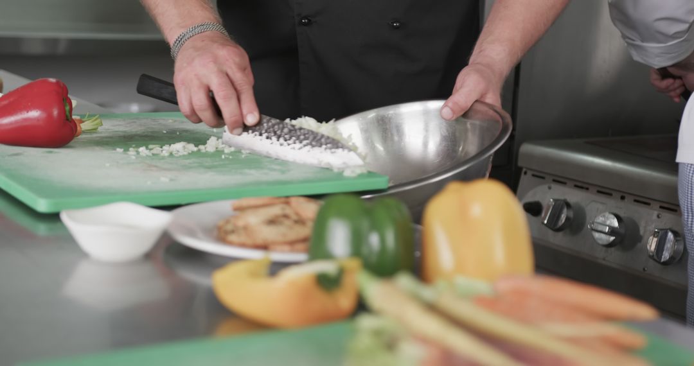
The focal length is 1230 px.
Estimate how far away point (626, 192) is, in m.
2.224
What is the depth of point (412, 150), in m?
1.786
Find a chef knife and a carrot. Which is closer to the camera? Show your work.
Chef knife: at (268, 132), depth ≈ 169.6 cm
Carrot: at (560, 320), depth ≈ 90.2 cm
Compare the depths: 90.2 < 169.6
Answer: carrot
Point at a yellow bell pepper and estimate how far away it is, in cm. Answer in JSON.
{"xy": [288, 291], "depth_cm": 97.7}
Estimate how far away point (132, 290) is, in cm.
111.5
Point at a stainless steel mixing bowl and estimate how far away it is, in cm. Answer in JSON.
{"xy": [426, 146], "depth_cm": 178.4}
